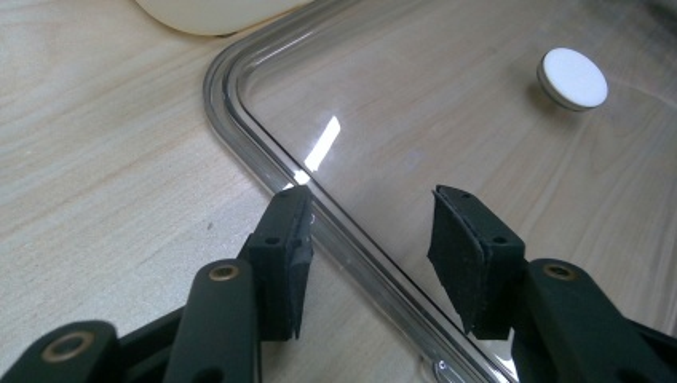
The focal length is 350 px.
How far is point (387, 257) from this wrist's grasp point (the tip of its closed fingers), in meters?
0.02

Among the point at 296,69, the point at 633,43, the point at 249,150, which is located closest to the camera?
the point at 249,150

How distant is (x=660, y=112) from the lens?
215 millimetres

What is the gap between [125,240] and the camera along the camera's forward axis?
0.10 metres

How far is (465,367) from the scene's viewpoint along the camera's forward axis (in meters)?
0.11

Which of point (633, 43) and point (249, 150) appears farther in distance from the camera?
point (633, 43)

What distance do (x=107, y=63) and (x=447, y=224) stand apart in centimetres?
12.7

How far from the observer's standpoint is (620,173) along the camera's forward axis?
0.18 metres

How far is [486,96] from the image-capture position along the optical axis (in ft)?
0.57

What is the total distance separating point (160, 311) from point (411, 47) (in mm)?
157

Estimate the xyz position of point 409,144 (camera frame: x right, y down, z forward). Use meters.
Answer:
(0.030, -0.020, 0.145)

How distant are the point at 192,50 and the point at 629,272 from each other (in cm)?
20.4

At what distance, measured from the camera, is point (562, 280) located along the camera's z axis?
0.200 ft

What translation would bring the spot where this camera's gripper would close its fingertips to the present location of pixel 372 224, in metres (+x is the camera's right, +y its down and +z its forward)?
(0.003, 0.004, 0.010)

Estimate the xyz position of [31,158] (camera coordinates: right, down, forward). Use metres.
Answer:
(-0.091, -0.010, 0.101)

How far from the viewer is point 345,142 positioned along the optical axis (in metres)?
0.14

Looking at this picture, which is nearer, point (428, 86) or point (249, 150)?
point (249, 150)

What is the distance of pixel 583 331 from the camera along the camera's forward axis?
0.05m

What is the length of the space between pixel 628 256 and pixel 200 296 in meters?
0.18

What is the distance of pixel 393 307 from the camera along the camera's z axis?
11.2cm

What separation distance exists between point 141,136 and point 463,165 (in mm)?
124

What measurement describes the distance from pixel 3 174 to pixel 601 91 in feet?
0.81

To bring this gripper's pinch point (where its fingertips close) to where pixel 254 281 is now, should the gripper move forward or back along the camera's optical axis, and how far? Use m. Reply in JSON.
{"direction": "back", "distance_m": 0.043}

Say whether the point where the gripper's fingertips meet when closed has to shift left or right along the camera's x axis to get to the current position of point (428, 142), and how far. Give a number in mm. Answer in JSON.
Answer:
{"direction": "right", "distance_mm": 29}

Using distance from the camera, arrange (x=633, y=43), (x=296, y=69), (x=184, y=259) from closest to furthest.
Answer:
(x=184, y=259)
(x=296, y=69)
(x=633, y=43)

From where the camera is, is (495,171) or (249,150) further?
(495,171)

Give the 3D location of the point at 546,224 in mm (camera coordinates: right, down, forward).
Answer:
(89, 14, 147)
